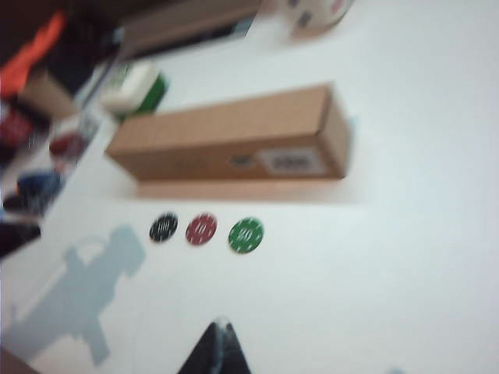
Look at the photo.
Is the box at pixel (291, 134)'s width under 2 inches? No.
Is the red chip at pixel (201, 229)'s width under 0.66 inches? No.
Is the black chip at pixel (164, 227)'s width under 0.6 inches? No.
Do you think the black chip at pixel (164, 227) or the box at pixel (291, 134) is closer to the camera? box
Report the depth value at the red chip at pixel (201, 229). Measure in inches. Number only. 15.0
